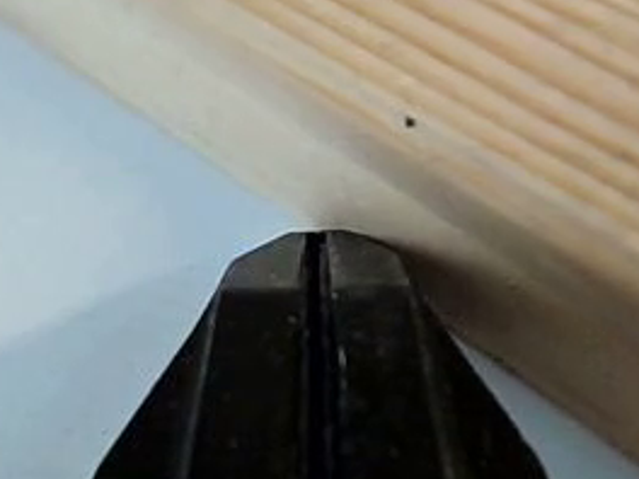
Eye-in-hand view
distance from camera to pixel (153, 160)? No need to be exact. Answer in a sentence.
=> Pixel (153, 160) is at a depth of 12 centimeters.
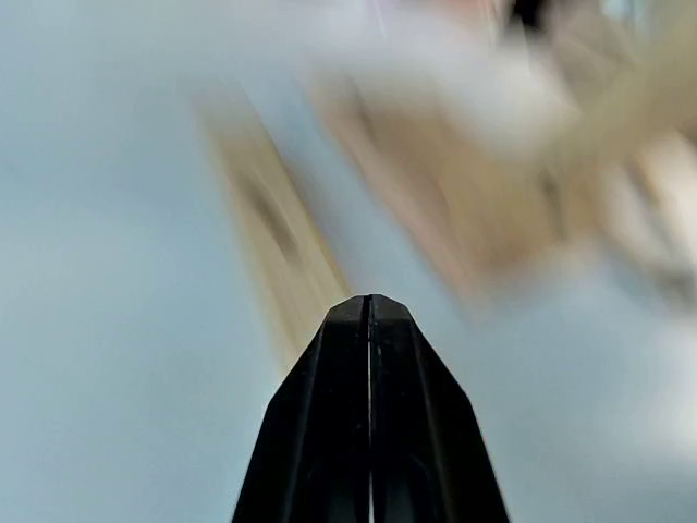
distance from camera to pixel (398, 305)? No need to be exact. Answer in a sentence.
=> Pixel (398, 305) is at a depth of 9 centimeters.
